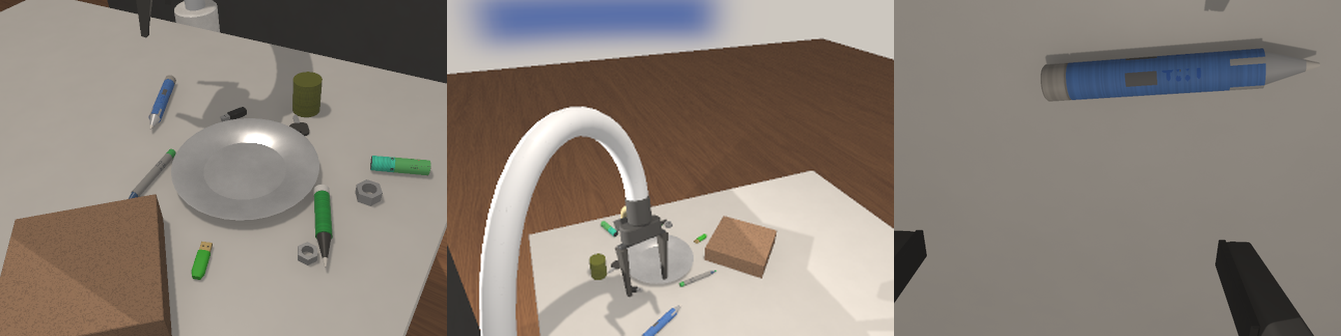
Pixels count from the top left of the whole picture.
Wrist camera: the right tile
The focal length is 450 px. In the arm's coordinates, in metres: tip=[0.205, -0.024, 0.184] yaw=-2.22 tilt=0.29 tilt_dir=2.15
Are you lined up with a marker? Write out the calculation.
Marker: pixel (1168, 74)
Where the gripper would land: (1123, 47)
Error right in the image ~ 0.023 m
Error up in the image ~ -0.004 m
Image right, in the arm's axes = (cos(yaw), sin(yaw)) = (cos(-2.22), sin(-2.22)) = (-0.605, -0.797)
Image up, in the arm's axes = (-sin(yaw), cos(yaw)) = (0.797, -0.605)
Move = error right * image right + error up * image up = 0.023 * (-0.605, -0.797) + (-0.004) * (0.797, -0.605) = (-0.017, -0.016) m
Goal = tip + move = (0.205, -0.024) + (-0.017, -0.016) = (0.188, -0.040) m
Length of the move = sqrt((-0.017)**2 + (-0.016)**2) = 0.023 m
Lined up (within 0.02 m)? 0.023 >= 0.02, so no
